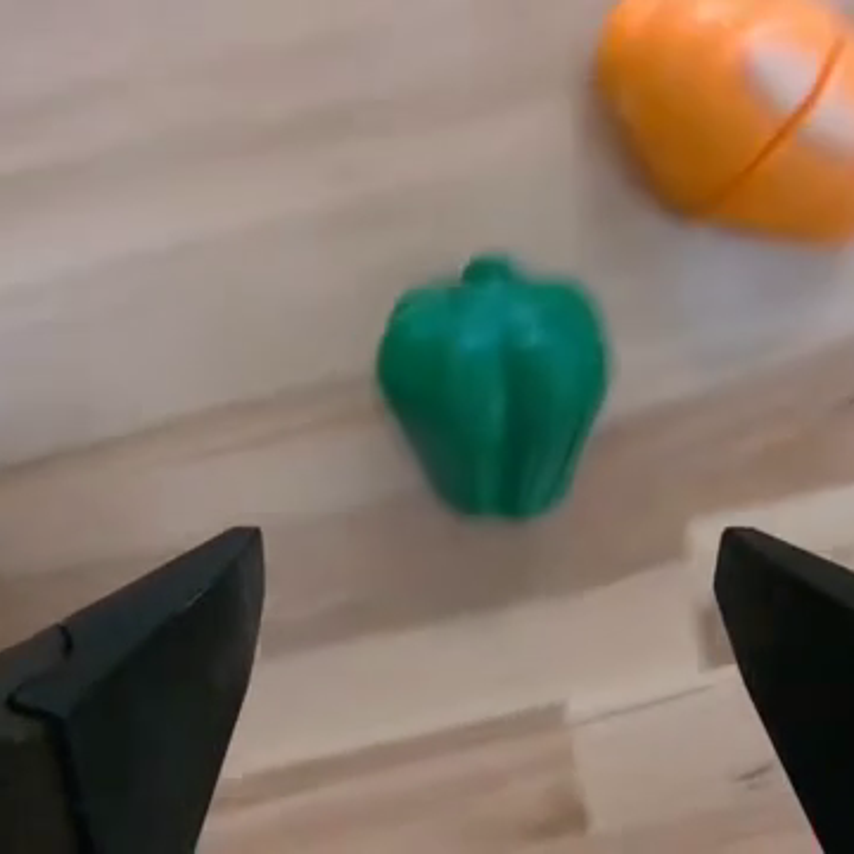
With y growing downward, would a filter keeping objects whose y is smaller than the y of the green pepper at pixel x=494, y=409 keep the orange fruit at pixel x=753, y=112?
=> yes
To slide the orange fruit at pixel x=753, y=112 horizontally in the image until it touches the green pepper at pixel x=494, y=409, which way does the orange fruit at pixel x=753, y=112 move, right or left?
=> left
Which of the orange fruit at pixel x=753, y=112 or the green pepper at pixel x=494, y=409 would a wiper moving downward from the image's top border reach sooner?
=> the orange fruit
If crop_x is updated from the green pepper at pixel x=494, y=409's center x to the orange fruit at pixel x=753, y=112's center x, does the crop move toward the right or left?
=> right
